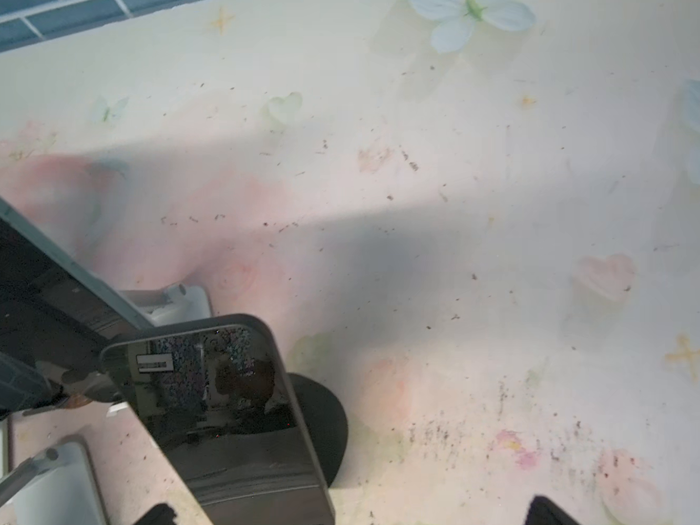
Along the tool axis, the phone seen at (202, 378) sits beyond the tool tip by 5.9 cm.
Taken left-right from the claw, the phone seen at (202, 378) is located 5.8 cm left.
